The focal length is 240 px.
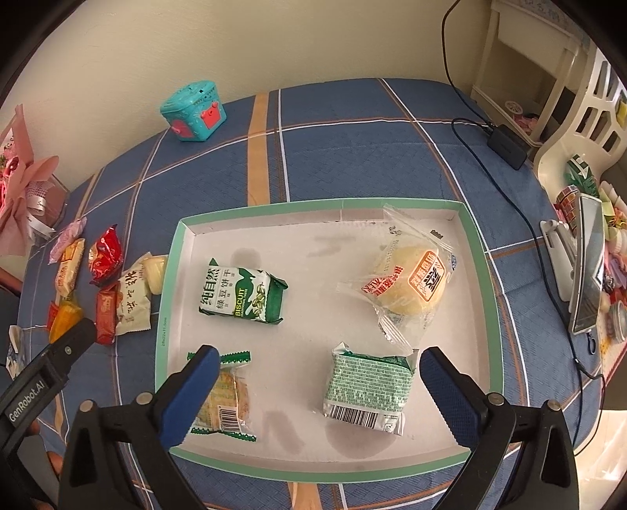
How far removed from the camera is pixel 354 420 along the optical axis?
5.73 inches

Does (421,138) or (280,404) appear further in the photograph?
(421,138)

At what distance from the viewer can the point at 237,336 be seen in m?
0.199

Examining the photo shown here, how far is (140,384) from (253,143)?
0.325 meters

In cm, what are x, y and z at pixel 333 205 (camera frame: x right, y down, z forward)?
(1.4, -6.4, 21.2)

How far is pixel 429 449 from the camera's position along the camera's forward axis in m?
0.151

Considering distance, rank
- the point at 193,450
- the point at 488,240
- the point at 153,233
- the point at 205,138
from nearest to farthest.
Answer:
the point at 193,450
the point at 488,240
the point at 153,233
the point at 205,138

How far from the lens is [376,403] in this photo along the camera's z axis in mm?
147

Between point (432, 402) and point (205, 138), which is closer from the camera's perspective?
point (432, 402)

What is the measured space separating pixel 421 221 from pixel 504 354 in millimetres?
157

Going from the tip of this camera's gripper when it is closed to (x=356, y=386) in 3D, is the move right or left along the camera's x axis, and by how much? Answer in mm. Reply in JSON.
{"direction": "right", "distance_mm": 26}

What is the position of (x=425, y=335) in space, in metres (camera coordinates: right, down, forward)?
(0.091, 0.050, 0.186)

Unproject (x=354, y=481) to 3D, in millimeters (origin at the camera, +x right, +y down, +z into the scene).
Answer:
(26, 146, 125)

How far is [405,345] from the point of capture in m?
0.174

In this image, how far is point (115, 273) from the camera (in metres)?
0.240

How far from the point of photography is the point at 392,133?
271mm

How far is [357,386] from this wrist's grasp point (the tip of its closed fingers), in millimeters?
53

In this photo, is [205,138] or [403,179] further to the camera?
[205,138]

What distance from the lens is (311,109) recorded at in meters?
0.302

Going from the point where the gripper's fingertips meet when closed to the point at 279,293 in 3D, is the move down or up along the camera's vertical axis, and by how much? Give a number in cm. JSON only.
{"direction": "up", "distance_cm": 2.2}

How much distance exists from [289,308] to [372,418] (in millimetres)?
112

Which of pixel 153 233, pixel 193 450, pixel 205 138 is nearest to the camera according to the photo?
pixel 193 450

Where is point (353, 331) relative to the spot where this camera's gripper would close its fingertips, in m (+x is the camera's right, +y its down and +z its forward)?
(0.028, 0.009, 0.064)

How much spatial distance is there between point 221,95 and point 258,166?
0.872ft

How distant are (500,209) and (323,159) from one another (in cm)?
22.6

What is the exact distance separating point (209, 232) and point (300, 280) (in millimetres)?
116

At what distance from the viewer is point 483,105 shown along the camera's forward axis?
0.334m
